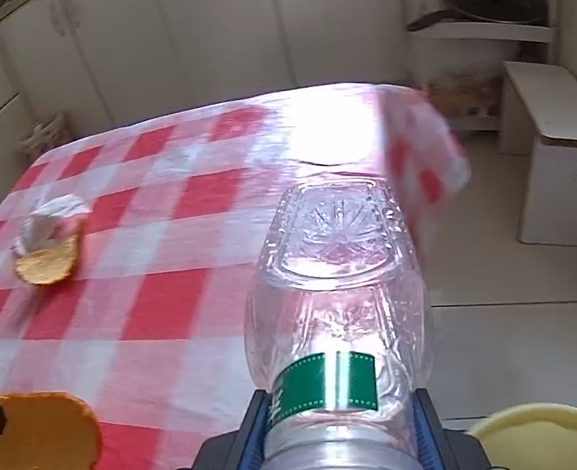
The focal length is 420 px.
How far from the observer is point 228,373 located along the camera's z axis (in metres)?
0.205

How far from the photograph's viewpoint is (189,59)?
4.200ft

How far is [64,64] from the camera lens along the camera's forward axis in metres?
1.310

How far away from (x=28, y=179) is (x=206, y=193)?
1.102ft

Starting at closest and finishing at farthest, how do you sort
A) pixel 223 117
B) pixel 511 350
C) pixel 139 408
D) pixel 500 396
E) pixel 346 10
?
1. pixel 139 408
2. pixel 223 117
3. pixel 500 396
4. pixel 511 350
5. pixel 346 10

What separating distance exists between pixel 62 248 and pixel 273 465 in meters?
0.320

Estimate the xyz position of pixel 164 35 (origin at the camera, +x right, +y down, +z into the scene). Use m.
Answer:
(-0.420, -0.666, 1.223)

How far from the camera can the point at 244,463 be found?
0.274 feet

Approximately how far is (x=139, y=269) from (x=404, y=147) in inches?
11.73

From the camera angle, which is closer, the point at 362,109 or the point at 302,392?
the point at 302,392

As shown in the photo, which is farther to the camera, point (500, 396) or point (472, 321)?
point (472, 321)

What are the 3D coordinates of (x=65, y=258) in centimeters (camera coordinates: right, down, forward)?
(-19.4, 1.4, 32.3)

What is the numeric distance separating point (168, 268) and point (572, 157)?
0.668m

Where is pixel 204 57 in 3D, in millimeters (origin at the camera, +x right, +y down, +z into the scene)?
(-287, -589, 1272)

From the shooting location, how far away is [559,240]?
71.1cm

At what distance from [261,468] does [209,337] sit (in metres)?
0.145

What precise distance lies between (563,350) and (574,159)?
33.6 centimetres

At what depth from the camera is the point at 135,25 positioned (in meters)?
1.206

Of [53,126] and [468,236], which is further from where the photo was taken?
[53,126]

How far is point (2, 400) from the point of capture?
0.162 m

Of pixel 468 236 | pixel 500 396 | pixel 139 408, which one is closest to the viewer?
pixel 139 408

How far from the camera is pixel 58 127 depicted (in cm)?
139.5

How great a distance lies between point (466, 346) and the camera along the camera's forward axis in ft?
2.043
